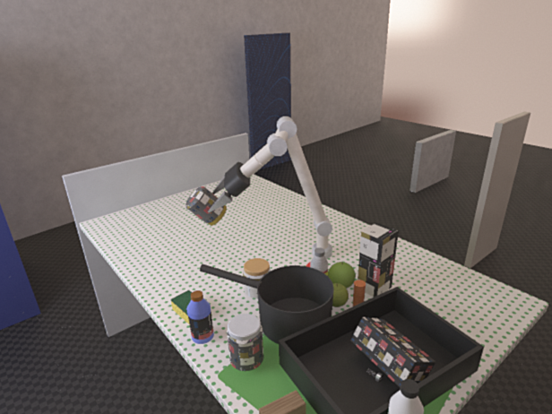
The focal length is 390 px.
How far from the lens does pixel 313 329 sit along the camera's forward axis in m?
0.943

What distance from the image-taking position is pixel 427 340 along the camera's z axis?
990 millimetres

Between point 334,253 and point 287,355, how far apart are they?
0.554 meters

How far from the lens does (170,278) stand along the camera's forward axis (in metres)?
1.270

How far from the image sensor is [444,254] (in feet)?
8.143

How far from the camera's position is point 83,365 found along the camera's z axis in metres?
1.753

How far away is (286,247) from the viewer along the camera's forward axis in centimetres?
141.9

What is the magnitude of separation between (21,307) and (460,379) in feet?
6.731

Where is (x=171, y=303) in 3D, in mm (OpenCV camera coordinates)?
(-298, 275, 1116)

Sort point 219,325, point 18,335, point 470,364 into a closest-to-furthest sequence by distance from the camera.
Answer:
point 470,364
point 219,325
point 18,335

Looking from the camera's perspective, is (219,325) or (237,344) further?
(219,325)

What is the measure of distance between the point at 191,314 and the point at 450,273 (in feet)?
2.678

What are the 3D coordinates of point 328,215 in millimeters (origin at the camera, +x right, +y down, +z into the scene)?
(219, 36, 1640)

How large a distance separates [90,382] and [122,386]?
0.479 feet

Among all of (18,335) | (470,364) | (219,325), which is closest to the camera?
(470,364)

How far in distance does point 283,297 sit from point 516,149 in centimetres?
177.7

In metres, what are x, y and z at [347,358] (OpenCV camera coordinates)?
(0.172, 0.367, 0.945)

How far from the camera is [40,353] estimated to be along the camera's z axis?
1822 mm

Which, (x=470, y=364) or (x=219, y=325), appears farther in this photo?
(x=219, y=325)

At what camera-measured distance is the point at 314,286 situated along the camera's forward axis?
3.655 feet

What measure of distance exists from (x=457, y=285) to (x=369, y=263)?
0.992 feet

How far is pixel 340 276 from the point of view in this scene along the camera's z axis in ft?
3.781

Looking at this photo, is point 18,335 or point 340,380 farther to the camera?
point 18,335
